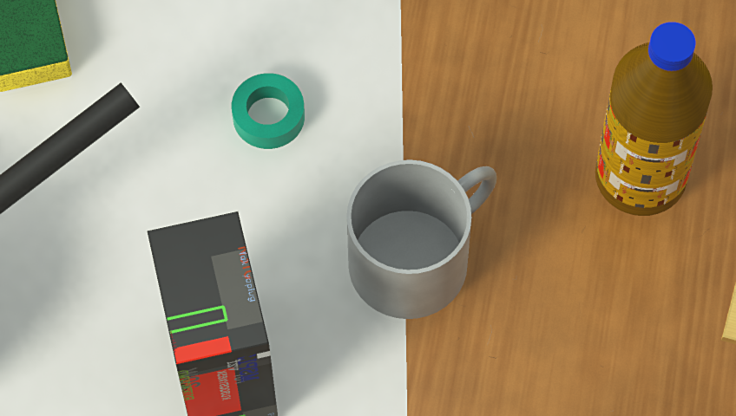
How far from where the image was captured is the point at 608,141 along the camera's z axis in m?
1.671

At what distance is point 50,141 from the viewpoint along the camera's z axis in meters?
1.638

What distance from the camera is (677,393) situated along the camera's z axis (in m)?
1.680

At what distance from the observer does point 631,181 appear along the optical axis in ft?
5.538

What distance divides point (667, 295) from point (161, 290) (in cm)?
38.9

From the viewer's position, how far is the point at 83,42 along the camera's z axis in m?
1.797

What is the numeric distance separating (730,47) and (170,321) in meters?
0.518

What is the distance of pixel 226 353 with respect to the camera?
153.1 centimetres

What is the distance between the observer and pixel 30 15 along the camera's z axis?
5.810 feet

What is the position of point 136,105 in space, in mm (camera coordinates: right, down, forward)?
(-162, -72, 1644)

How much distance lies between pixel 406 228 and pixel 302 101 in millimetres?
125

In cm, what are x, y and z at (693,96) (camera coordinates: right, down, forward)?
(22.1, -7.6, 159.5)

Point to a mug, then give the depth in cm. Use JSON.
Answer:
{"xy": [412, 236], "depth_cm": 172.6}

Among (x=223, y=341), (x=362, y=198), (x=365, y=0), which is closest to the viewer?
(x=223, y=341)

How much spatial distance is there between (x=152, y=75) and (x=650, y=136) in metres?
0.399

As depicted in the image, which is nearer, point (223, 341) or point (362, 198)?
point (223, 341)

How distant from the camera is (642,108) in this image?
1.598 m
